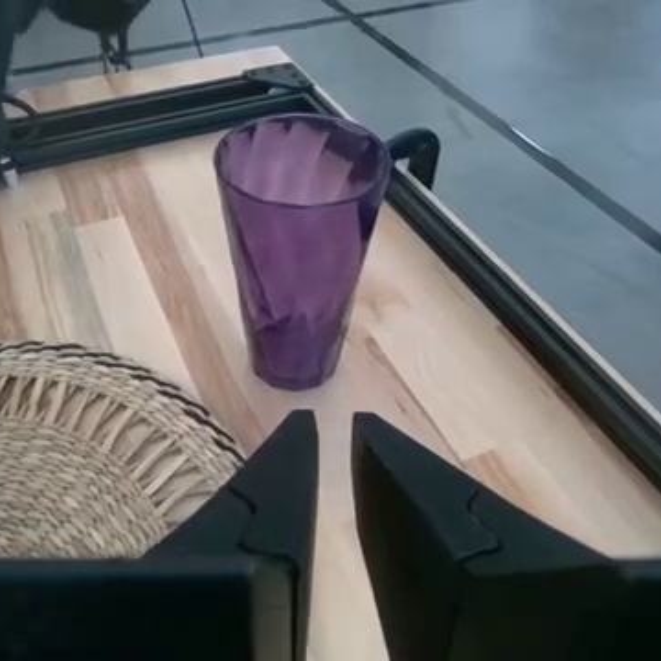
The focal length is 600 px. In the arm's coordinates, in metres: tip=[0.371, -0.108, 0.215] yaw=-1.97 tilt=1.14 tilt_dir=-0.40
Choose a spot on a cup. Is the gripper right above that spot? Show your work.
Cup: at (303, 164)
Spot straight below the gripper: below the picture
Offset right in the picture: about 0.002 m
Offset up in the picture: about 0.239 m
Picture right, in the arm's axes = (cos(yaw), sin(yaw)) = (cos(-1.97), sin(-1.97)) = (-0.389, -0.921)
Picture up, in the arm's axes = (-sin(yaw), cos(yaw)) = (0.921, -0.389)
Move = offset right * picture right + offset up * picture up = 0.002 * (-0.389, -0.921) + 0.239 * (0.921, -0.389) = (0.219, -0.095) m
New position = tip + move = (0.371, -0.108) + (0.219, -0.095) = (0.590, -0.203) m
Distance to move = sqrt(0.219^2 + (-0.095)^2) = 0.239 m
Lined up (within 0.02 m)? 0.239 >= 0.02, so no
